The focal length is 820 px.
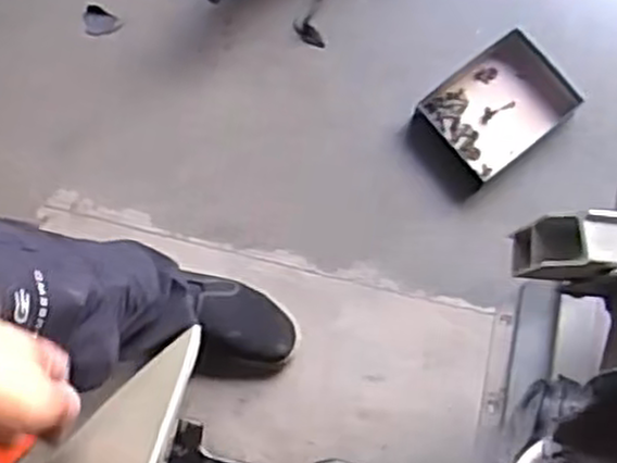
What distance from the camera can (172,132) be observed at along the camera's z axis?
140.4 cm

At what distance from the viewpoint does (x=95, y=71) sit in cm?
140.3

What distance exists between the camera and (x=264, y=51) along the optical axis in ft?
4.526

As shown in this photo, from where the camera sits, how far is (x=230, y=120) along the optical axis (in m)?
1.384

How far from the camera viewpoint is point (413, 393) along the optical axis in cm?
126.3

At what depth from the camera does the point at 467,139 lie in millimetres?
1354

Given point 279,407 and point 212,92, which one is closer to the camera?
point 279,407

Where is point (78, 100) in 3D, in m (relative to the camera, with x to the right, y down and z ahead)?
(-0.387, -0.221, 1.412)

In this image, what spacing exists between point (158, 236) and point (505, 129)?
58.9 cm

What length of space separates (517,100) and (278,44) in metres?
0.410

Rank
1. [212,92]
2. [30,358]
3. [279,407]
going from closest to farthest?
[30,358]
[279,407]
[212,92]

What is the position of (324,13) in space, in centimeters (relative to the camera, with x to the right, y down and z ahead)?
(2.7, -36.6, 139.1)

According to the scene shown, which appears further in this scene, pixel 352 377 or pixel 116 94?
pixel 116 94

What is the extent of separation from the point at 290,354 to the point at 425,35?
23.09 inches

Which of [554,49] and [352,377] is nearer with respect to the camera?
[352,377]

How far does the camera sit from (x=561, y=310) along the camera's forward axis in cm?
102.1

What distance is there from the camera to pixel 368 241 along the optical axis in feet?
4.325

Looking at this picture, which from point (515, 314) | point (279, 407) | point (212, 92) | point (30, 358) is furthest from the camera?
point (212, 92)

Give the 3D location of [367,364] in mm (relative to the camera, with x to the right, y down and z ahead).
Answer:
(92, 207, 1276)

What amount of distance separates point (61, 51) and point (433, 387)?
82.1 centimetres

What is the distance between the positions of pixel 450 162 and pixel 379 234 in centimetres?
17.1

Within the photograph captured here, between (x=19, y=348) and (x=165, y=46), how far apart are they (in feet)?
3.367

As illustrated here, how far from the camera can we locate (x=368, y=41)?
54.74 inches
